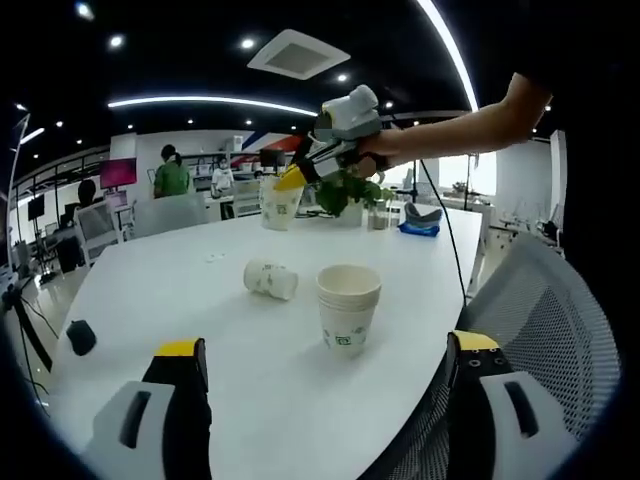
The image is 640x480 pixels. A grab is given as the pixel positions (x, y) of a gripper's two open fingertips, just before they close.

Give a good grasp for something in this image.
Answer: [[309, 297], [386, 300]]

